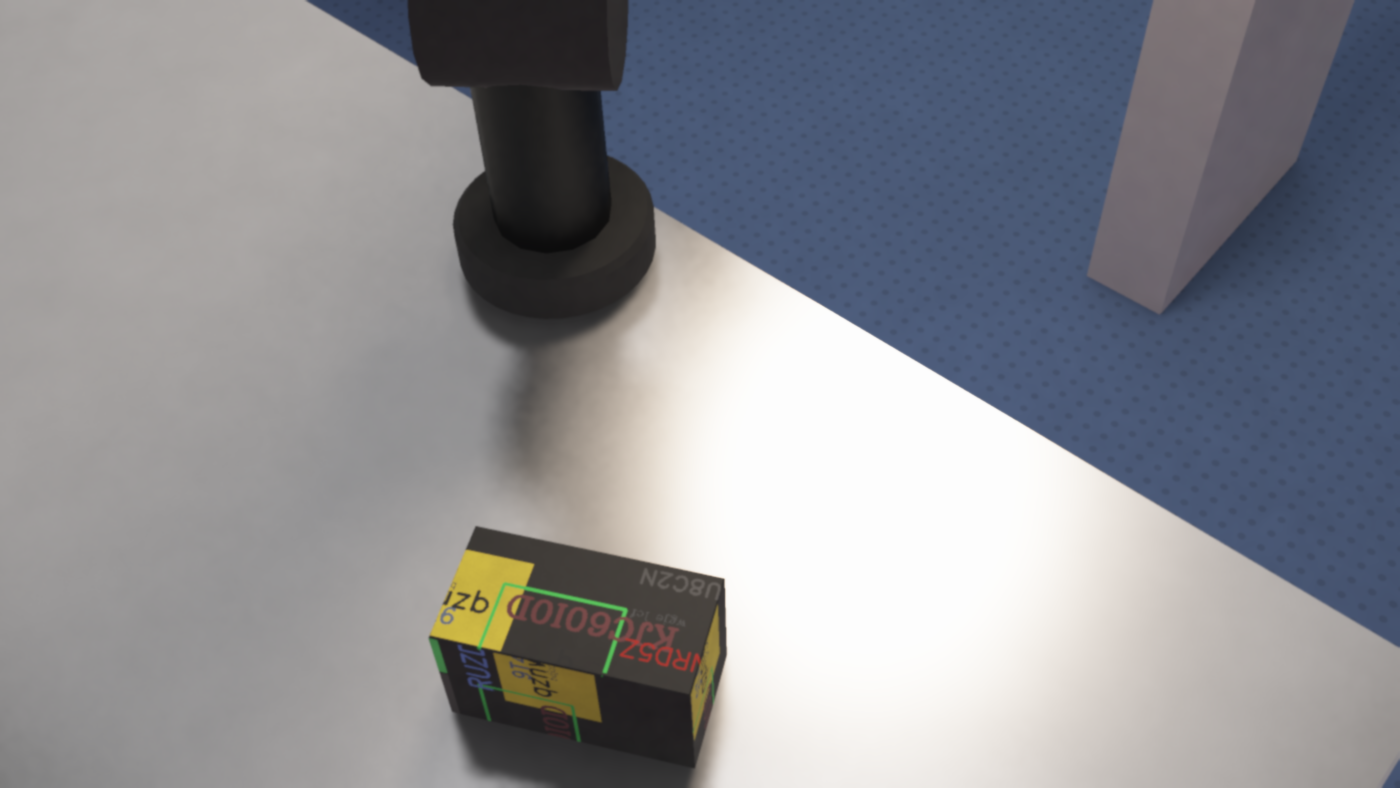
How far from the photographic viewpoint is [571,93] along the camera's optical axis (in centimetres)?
87.8

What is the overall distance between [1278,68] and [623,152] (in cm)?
95.8

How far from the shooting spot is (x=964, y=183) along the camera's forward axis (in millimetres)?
2356

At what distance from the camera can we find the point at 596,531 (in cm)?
87.6

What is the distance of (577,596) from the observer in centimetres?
75.9

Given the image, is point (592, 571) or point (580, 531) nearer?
point (592, 571)

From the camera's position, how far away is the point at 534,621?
2.465 ft

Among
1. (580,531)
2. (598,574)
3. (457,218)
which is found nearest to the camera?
(598,574)

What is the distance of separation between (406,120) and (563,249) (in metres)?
0.21

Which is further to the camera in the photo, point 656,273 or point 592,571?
point 656,273

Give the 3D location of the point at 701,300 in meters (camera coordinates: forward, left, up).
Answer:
(0.984, -0.001, 0.059)

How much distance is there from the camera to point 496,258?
96.3cm

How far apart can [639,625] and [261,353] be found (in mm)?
353

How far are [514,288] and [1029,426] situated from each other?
48.88 inches

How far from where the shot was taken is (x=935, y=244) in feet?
7.47

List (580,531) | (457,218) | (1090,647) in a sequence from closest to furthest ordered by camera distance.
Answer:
(1090,647)
(580,531)
(457,218)

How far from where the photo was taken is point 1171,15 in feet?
6.07

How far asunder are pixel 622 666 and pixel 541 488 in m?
0.18

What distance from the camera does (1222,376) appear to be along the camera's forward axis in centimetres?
210.8

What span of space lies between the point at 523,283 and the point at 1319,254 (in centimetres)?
163.9

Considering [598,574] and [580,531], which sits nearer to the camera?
[598,574]

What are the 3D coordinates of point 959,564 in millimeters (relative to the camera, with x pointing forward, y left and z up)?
(856, -142, -94)

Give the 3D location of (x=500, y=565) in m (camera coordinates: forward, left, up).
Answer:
(0.772, 0.099, -0.085)
